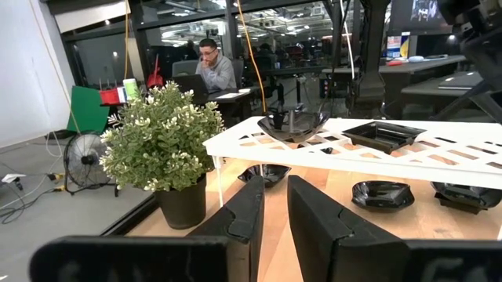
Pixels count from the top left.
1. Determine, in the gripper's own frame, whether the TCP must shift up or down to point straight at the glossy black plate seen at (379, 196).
Move the gripper down.
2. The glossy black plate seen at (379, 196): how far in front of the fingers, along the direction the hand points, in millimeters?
Looks like 243mm.
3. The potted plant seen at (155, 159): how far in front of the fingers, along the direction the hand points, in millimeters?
Looks like 189mm.
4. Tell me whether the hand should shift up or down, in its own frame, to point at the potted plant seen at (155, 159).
Move the gripper down.
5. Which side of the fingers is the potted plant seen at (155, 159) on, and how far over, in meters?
It comes to 0.131m to the left.
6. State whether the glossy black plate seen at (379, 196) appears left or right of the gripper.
Confirmed: right.
